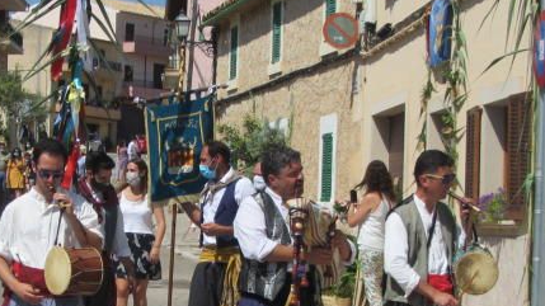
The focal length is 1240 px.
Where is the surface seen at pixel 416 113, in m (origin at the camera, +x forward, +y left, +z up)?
(16.12, -1.82, 0.50)

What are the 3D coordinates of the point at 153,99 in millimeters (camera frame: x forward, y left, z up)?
(11034, 1061, 476)

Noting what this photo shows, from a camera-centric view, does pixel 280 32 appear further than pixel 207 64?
No

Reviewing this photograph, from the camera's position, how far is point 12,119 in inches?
2417

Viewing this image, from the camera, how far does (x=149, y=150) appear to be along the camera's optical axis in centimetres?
1052

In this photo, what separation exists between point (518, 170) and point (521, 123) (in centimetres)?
50

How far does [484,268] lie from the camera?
304 inches

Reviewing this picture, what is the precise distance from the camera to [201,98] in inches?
422

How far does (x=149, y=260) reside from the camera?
40.0 ft

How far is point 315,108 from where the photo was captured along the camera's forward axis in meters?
22.8

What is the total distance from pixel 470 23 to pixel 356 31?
17.2 ft

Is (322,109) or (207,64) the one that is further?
(207,64)

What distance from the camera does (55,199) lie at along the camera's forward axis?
7.15 metres

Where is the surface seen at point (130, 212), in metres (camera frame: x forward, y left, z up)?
(12.24, 1.41, -0.59)

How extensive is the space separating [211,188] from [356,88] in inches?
406

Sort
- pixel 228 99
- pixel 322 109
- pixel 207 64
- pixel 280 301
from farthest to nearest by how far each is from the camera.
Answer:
pixel 207 64, pixel 228 99, pixel 322 109, pixel 280 301

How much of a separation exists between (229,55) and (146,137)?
67.1ft

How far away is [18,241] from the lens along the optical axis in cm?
715

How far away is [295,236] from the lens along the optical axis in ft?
23.8

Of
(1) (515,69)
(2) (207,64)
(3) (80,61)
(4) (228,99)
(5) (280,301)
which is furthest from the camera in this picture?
(2) (207,64)

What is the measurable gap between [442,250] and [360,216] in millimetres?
3249

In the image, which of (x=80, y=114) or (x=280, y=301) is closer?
(x=280, y=301)

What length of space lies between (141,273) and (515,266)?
143 inches
